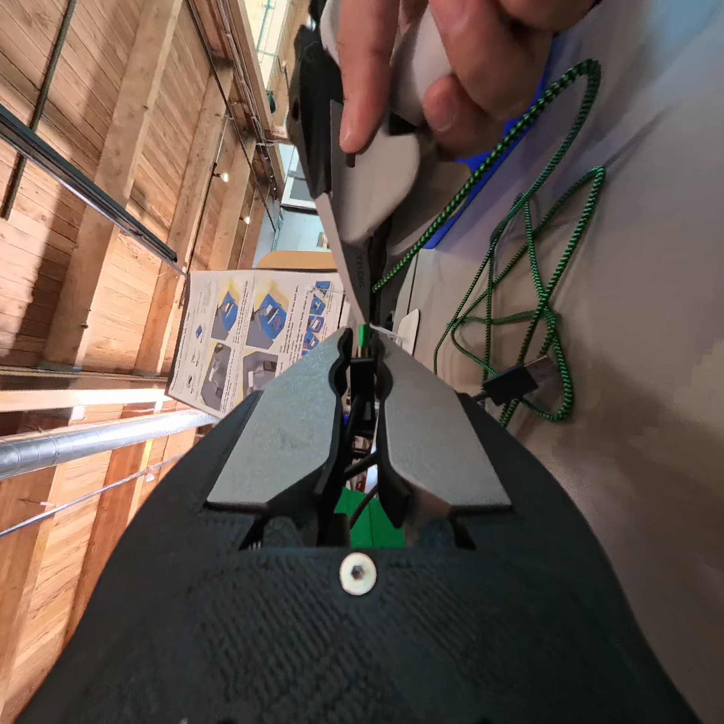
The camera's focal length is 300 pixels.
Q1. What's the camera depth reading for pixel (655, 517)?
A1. 10.2 cm

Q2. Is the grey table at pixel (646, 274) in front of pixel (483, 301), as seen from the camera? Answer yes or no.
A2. yes

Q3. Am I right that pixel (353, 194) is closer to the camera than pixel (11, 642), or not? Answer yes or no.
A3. yes

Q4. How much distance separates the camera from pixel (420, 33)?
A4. 12.0 cm

